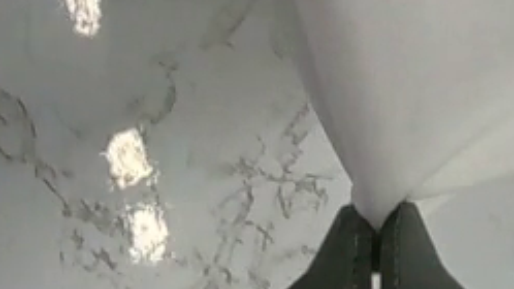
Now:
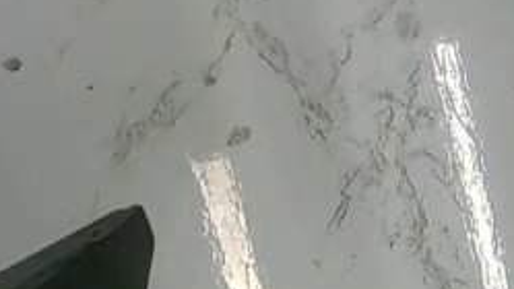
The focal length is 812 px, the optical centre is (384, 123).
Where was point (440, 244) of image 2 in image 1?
out of view
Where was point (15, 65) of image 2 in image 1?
out of view
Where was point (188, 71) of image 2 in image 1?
out of view
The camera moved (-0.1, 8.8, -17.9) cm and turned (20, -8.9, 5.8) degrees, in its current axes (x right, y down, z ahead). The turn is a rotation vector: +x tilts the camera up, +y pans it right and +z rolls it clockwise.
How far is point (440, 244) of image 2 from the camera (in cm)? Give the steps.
In image 1: out of view, so can't triangulate
Estimated depth ~ 36.3 cm
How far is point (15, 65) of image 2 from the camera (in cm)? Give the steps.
In image 1: out of view, so can't triangulate
Estimated depth ~ 28.3 cm
